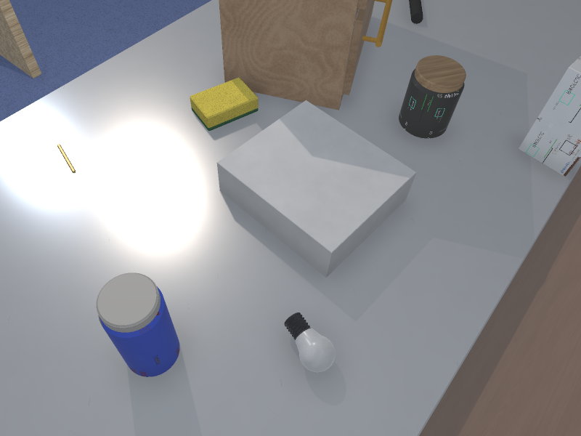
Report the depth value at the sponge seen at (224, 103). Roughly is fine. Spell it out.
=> Thirty-two inches.
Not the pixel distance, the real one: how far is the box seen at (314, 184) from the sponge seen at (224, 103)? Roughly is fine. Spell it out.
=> Ten inches.
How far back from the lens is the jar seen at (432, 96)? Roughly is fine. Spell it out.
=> Thirty inches.
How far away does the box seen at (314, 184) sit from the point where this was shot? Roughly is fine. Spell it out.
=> Twenty-seven inches.
